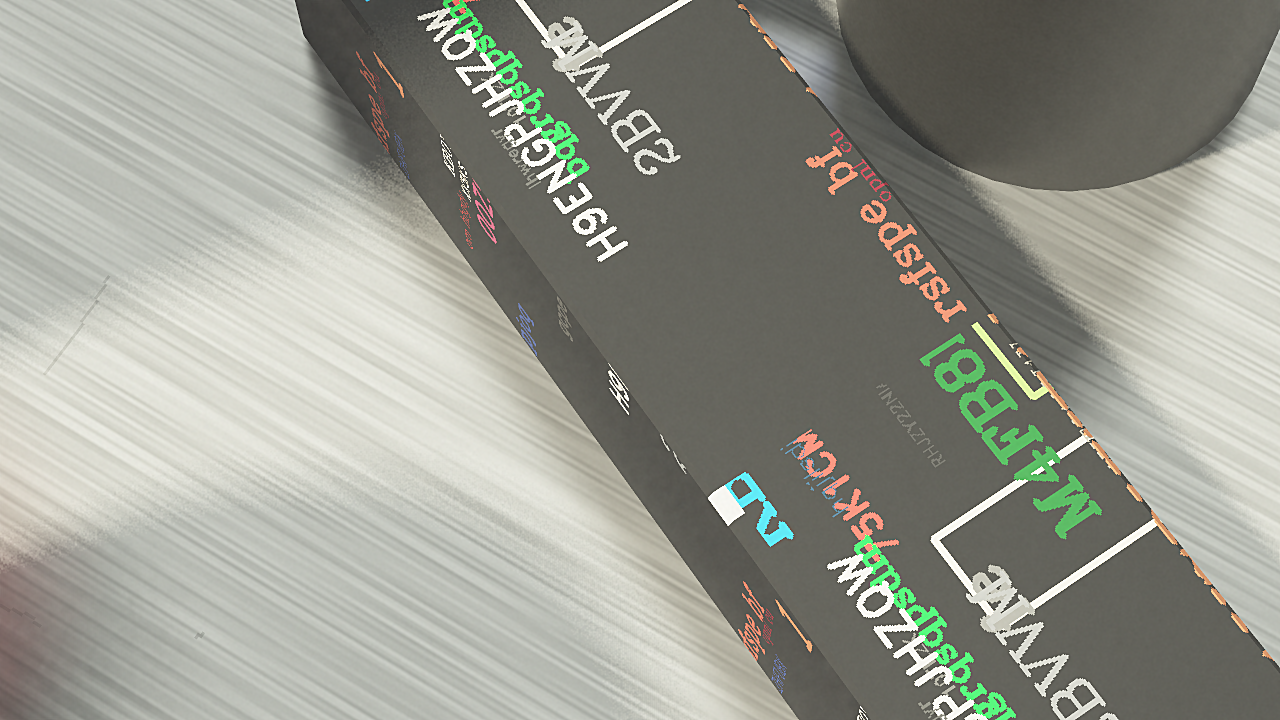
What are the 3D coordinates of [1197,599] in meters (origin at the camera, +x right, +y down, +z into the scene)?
(0.068, 0.029, 0.302)

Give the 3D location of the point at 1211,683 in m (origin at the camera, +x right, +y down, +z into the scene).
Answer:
(0.069, 0.039, 0.298)

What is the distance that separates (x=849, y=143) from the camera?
0.327 m

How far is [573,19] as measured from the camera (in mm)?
335

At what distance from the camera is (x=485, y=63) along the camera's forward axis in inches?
13.07

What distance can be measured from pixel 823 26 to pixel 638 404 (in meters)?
0.089

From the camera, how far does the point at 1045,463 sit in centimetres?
30.9

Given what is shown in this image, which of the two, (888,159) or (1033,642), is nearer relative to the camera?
(1033,642)

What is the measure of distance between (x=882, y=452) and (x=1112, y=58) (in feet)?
0.211

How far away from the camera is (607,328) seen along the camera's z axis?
31.7 centimetres

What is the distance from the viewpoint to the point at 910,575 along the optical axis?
0.995 ft

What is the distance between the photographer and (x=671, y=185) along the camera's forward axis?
1.065 ft

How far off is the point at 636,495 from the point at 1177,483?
76 mm

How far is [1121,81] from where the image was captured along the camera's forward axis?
13.22 inches

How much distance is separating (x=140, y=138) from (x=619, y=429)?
91 millimetres

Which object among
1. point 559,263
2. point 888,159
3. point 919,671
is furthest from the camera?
point 888,159

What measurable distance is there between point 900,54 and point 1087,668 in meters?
0.099

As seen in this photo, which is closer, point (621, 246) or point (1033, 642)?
point (1033, 642)

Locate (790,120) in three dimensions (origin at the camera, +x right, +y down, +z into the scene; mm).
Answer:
(20, -32, 328)

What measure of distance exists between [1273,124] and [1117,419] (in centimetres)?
5.4

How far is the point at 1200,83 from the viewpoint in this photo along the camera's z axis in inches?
13.51

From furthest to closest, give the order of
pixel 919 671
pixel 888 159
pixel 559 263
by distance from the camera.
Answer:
pixel 888 159, pixel 559 263, pixel 919 671
